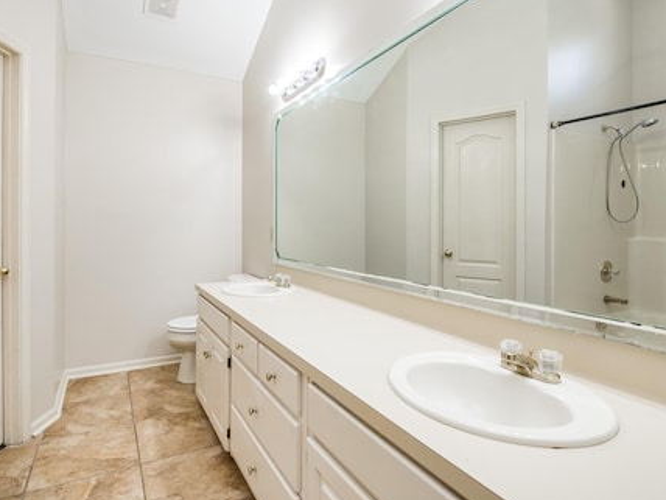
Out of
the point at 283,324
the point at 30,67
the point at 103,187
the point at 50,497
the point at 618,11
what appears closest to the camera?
the point at 618,11

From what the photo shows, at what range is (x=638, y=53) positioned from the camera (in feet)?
2.76

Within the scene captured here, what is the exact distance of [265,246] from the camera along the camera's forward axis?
10.3ft

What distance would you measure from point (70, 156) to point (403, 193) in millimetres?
2732

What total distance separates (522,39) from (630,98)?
15.6 inches

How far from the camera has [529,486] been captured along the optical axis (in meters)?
0.56

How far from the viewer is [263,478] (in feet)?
4.76

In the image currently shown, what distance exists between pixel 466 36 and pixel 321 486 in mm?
1419

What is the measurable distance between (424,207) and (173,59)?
2.83m

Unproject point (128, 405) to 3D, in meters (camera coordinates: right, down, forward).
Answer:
(-1.30, 1.00, 2.75)

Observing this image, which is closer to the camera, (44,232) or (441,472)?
(441,472)

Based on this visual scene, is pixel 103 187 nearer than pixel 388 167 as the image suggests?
No

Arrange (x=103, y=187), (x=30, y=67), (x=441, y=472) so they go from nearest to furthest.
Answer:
(x=441, y=472) → (x=30, y=67) → (x=103, y=187)

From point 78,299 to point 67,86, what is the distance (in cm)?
158

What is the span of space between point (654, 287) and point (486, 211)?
0.52 metres

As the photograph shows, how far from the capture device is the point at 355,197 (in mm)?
1946

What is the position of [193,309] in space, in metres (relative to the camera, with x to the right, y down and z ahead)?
(-1.16, 0.50, 3.56)

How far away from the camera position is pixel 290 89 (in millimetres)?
2504

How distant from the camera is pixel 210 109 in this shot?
3575 millimetres

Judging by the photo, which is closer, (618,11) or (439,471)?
(439,471)

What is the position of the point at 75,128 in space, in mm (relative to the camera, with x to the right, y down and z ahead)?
(-1887, -904, 3149)

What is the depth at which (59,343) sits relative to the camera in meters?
2.97

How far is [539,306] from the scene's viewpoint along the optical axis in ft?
3.46
